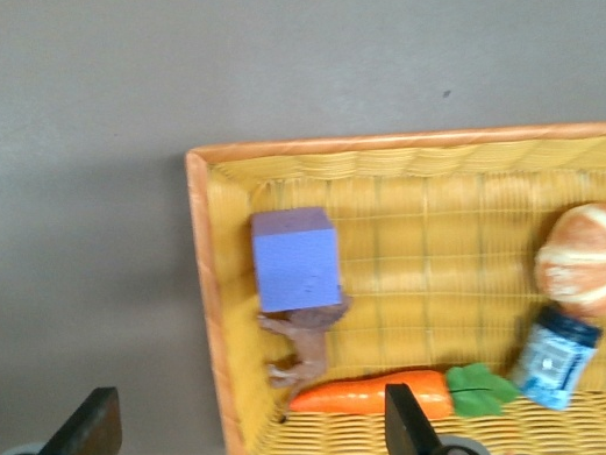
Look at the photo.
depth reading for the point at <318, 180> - 378 mm
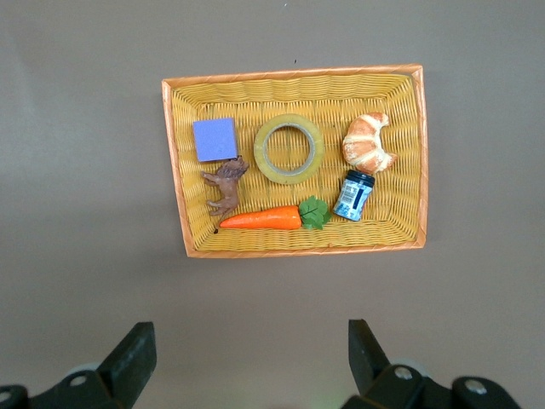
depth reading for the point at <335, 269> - 606 mm
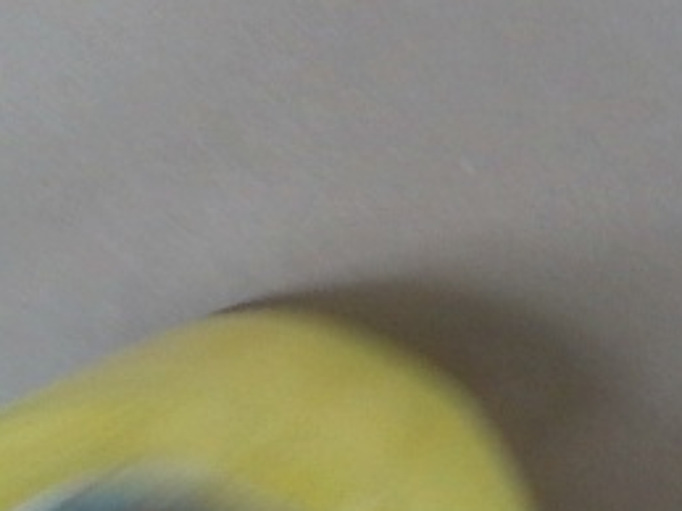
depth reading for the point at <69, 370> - 235 mm
